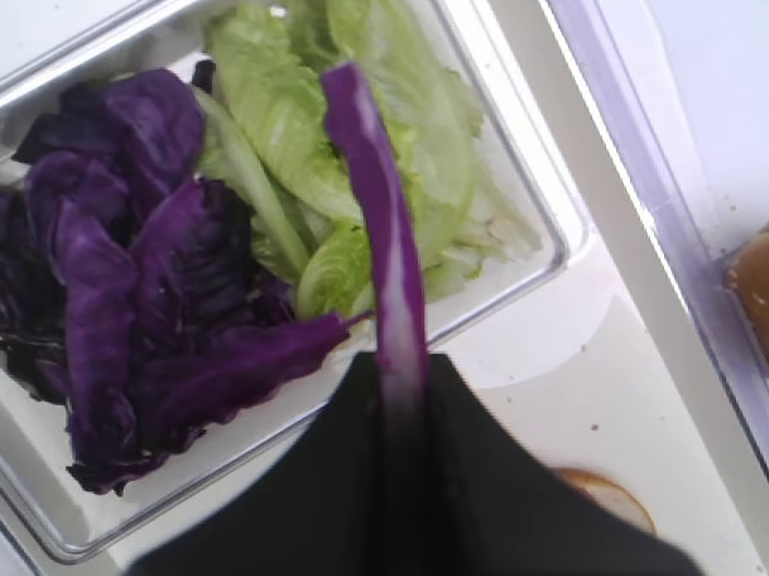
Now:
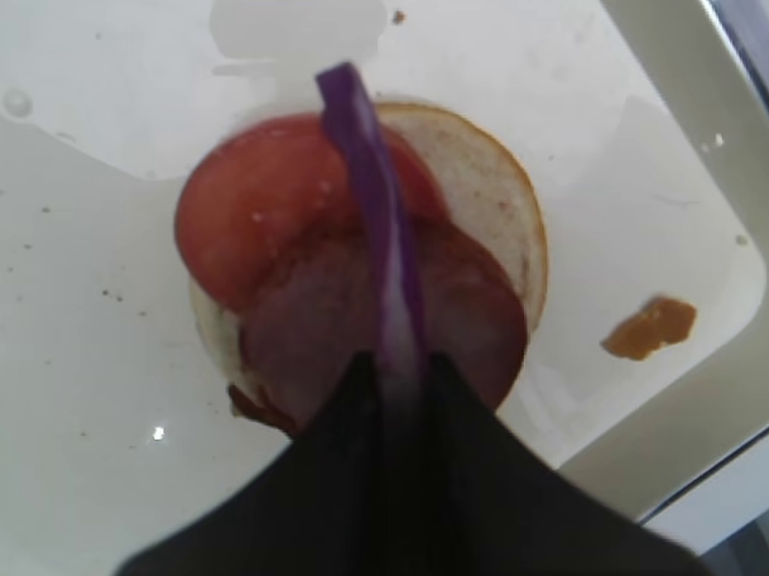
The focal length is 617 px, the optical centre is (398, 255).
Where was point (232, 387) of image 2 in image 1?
out of view
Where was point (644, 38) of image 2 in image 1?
[723, 458]
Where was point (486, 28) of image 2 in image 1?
[642, 440]
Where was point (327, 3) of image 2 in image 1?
[564, 418]
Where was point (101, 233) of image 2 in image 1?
hidden
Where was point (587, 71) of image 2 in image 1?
[691, 468]
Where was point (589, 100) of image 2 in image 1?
[689, 483]
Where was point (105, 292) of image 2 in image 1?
hidden
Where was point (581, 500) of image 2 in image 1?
on the gripper
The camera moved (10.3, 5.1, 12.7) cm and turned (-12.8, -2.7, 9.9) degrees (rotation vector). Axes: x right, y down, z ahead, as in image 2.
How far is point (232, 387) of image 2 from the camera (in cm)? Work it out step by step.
Same point in image 1: out of view, so can't triangulate
Depth ≈ 14.2 cm
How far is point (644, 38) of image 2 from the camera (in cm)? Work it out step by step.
Same point in image 1: (723, 458)
Lens distortion: small
Without the rotation = (723, 458) rotated by (12.8, 2.7, -9.9) degrees = (766, 258)
Parallax in y = 258 − 38 = 220 px
Pixels from centre = 258 − 255 = 3 px
Depth = (focal length × move down − pixels from centre × move ahead) ÷ parallax = (617 × 5.1 − 3 × 12.7) ÷ 220 = (3146.7 − 38.1) ÷ 220 = 3108.6 ÷ 220 = 14.1 cm
